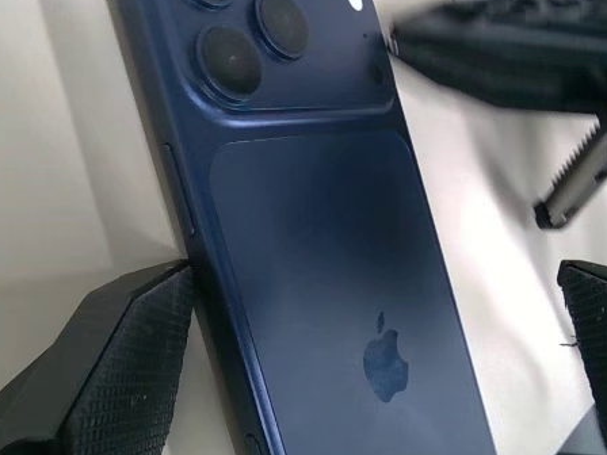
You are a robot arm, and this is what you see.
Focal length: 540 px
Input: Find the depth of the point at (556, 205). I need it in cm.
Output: 18.3 cm or so.
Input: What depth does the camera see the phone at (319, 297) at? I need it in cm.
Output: 10.7 cm from the camera.
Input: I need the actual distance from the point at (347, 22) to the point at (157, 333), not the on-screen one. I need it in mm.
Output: It comes to 87 mm.
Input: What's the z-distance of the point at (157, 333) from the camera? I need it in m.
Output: 0.083 m or so.
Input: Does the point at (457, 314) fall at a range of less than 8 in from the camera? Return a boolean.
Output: true
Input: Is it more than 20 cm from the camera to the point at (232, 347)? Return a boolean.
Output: false
